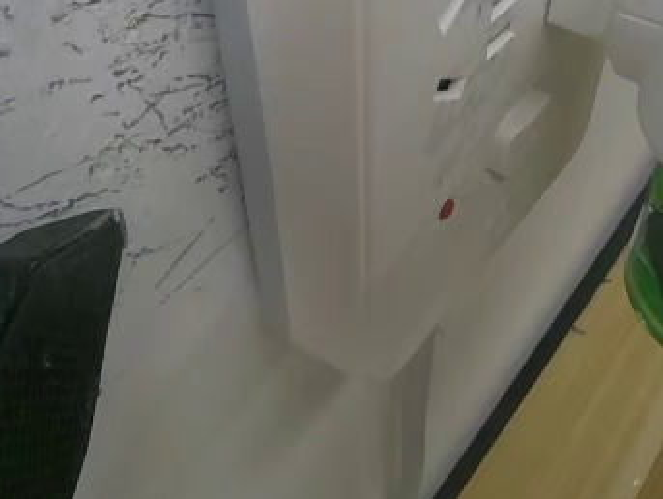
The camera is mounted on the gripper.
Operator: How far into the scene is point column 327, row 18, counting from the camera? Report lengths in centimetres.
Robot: The depth is 8.7cm.
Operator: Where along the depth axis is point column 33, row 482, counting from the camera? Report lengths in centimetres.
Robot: Around 7.5cm.
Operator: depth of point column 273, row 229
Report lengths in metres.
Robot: It's about 0.127m away.
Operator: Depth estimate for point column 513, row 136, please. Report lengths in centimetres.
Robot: Looks like 13.0cm.
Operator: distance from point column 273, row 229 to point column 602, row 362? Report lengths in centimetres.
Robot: About 26.1cm apart.
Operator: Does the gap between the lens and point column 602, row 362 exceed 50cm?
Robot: No.
